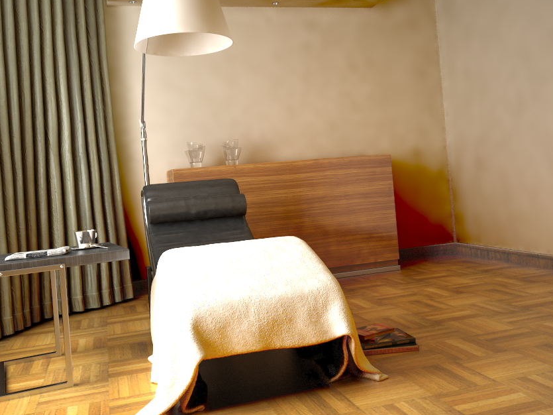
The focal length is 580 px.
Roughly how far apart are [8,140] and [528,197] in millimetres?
3494

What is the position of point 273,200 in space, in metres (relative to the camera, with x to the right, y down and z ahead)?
(-0.02, -0.05, 4.24)

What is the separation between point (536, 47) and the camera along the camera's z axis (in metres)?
3.98

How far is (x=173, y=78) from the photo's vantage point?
4.45 metres

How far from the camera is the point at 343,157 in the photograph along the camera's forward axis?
4.39 meters

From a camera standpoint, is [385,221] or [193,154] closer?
[193,154]

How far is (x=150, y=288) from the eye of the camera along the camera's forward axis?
10.6 ft

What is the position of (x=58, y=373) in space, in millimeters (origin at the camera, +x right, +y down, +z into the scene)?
(-946, 718, 2584)

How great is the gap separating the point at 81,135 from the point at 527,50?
124 inches

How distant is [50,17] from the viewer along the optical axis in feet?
12.1

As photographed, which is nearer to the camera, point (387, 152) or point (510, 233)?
point (510, 233)

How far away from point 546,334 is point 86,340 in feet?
7.38

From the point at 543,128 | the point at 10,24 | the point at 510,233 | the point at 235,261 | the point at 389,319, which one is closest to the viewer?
the point at 235,261

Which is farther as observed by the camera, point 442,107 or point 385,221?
point 442,107

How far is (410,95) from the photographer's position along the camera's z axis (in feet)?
16.5

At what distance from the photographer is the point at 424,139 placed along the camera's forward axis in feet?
16.6

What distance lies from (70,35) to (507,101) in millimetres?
3156

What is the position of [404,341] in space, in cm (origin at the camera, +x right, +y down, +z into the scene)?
(54, 57, 253)

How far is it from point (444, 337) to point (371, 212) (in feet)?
6.20

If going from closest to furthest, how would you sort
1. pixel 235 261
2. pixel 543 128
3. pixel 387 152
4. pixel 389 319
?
pixel 235 261 < pixel 389 319 < pixel 543 128 < pixel 387 152

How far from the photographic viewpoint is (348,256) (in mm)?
4410

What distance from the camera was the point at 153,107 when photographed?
441 cm

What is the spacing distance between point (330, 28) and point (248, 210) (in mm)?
1761
